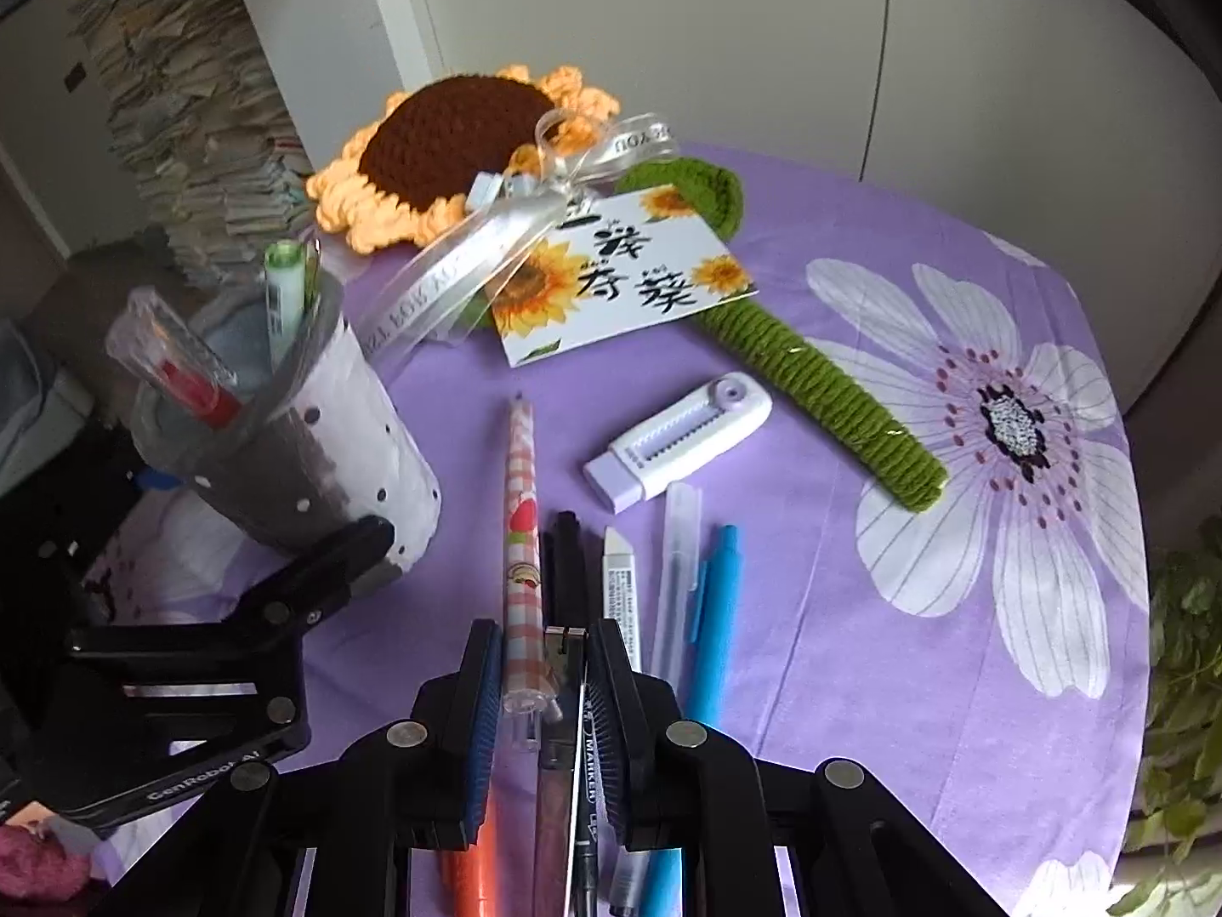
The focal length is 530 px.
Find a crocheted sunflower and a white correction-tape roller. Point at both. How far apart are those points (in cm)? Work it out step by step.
Crocheted sunflower: pixel (400, 176), depth: about 25.5 cm
White correction-tape roller: pixel (665, 449), depth: about 18.4 cm
Difference in the image plane: about 21.1 cm
Depth difference = 25.5 - 18.4 = 7.1 cm
Total distance = sqrt(difference in the image plane^2 + depth difference^2) = sqrt(21.1^2 + 7.1^2) = 22.3 cm
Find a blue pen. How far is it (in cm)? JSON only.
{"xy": [712, 629], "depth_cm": 15.7}
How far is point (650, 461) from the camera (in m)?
0.182
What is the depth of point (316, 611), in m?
0.132
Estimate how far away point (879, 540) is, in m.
0.168
